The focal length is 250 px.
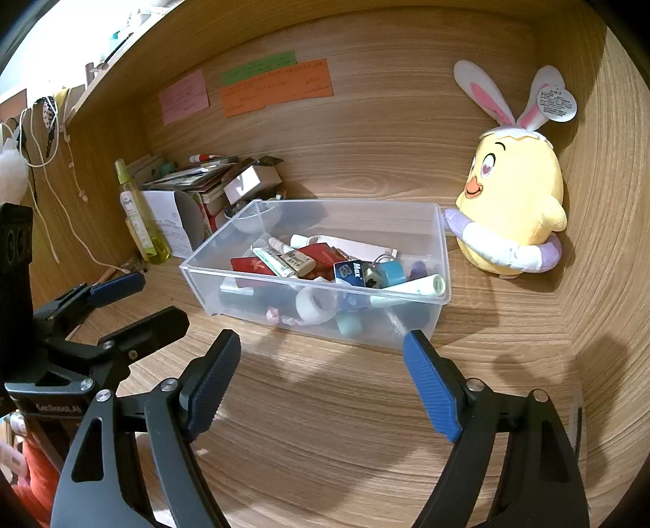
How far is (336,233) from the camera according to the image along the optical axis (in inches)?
13.49

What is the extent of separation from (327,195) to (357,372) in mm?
310

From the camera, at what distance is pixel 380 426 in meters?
0.161

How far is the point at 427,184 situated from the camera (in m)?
0.351

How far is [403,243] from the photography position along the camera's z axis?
317mm

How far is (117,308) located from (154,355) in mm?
179

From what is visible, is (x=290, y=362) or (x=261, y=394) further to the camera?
(x=290, y=362)

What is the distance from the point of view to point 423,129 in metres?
0.300

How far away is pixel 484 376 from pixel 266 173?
1.352 ft

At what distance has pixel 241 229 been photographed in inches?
13.00

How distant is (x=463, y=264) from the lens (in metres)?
0.290

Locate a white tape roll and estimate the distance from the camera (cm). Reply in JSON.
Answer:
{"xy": [315, 303], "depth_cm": 20.7}

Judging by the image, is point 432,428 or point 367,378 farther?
point 367,378

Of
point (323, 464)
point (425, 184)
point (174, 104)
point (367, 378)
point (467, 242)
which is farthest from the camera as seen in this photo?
point (174, 104)

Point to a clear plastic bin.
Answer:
(440, 243)

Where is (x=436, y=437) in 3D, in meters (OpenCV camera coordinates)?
(0.088, 0.127, 0.143)

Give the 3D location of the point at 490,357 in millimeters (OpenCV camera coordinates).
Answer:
(158, 82, 184)

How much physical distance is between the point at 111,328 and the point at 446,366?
441mm

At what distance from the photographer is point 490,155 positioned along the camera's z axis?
202mm
